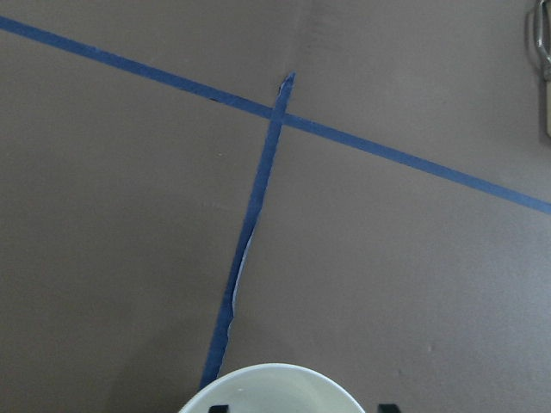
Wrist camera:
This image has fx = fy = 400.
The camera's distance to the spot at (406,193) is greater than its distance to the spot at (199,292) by 2.2 in.
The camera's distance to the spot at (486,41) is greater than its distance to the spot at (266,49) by 2.3 in.
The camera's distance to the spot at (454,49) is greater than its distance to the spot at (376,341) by 3.5 in.
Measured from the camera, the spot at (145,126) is 10.7 in away.
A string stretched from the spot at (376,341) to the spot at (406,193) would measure 4.4 in.
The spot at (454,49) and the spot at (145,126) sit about 10.9 in from each other.
